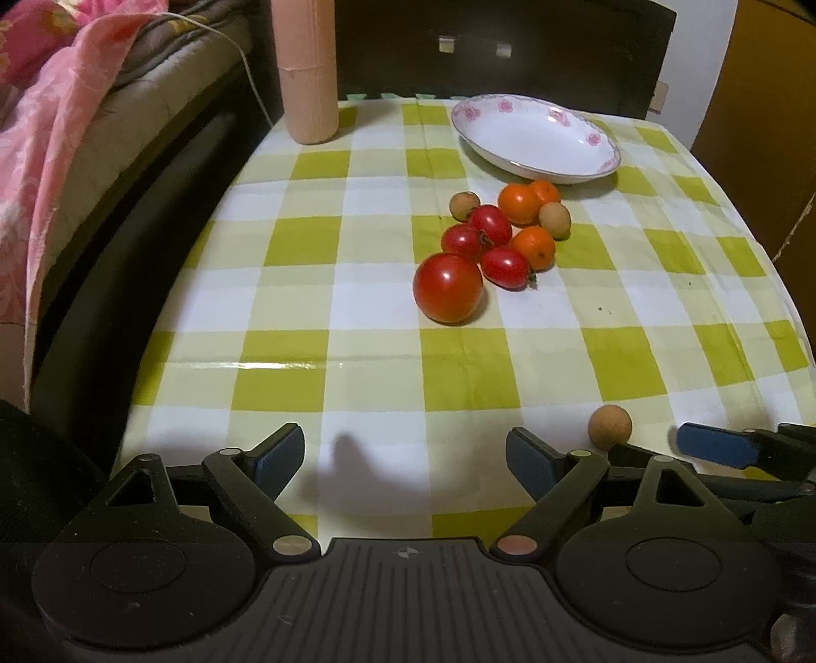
**Question:** Should the plate at x=534, y=139 be slid right or left to be centred horizontally, assuming the camera doesn't move?
A. right B. left
**Answer:** B

**Question:** With respect to the camera, is the large round red tomato at x=446, y=281 moved farther or closer when it's brought to the plate at x=534, y=139?
A. closer B. farther
**Answer:** B

**Question:** Using the plate at x=534, y=139 as the anchor, which vertical direction in the image is the large round red tomato at x=446, y=281? Select up or down.
A. down B. up
**Answer:** A

**Question:** From what you can see, is the large round red tomato at x=446, y=281 narrow enough to fit between fingers opened to 90 mm?
A. No B. Yes
**Answer:** B

**Question:** How do I get the large round red tomato at x=446, y=281 to the location of the small brown fruit at x=554, y=215? Answer in camera directions: left/right, up/down, forward/back.
A. right by 93 mm / up by 66 mm / forward by 59 mm B. left by 93 mm / up by 66 mm / forward by 59 mm C. right by 93 mm / down by 66 mm / forward by 59 mm D. left by 93 mm / down by 66 mm / forward by 59 mm
**Answer:** A

